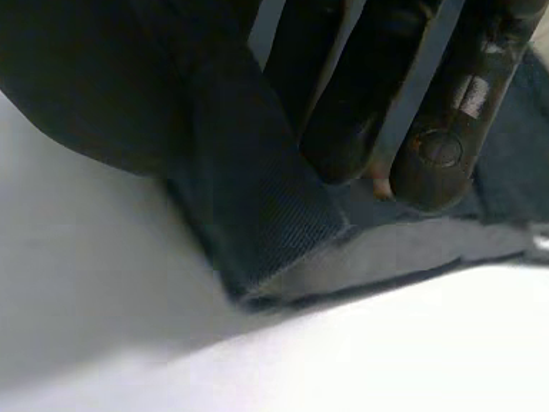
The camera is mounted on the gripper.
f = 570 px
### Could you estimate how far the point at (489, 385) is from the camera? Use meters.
0.221

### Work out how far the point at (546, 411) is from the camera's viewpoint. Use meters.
0.241

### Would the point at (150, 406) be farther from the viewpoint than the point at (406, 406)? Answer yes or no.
No.

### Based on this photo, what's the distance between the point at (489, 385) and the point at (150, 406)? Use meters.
0.147

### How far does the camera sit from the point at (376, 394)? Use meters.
0.177

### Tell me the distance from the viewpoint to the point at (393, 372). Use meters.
0.188

